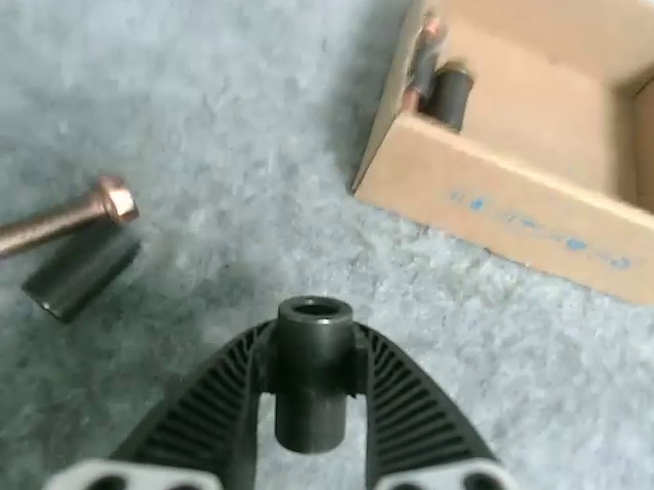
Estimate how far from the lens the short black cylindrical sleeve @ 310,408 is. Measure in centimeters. 11.3 cm
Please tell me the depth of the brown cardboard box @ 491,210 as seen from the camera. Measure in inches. 7.5 in
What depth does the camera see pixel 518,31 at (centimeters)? 27.7 cm
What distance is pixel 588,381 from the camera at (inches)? 7.9 in
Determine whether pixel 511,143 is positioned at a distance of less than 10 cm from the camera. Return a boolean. false
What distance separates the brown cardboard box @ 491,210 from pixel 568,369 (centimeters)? 7.8 cm
